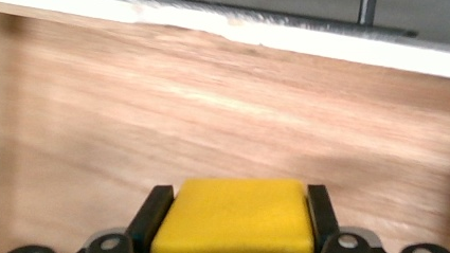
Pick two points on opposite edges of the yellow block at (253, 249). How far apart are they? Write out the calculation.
Actual size: about 4.7 cm
Edges: (151, 249), (312, 249)
Size in the image = 312 - 151 = 161 px
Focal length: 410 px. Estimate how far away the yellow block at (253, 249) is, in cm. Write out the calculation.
Distance from the camera = focal length * actual size / size in the image = 410 * 4.7 / 161 = 12.0 cm
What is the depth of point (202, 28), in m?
0.170
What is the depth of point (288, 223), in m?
0.131
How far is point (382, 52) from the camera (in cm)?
14.7
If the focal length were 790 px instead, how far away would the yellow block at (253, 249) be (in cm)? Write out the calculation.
Distance from the camera = focal length * actual size / size in the image = 790 * 4.7 / 161 = 23.1 cm
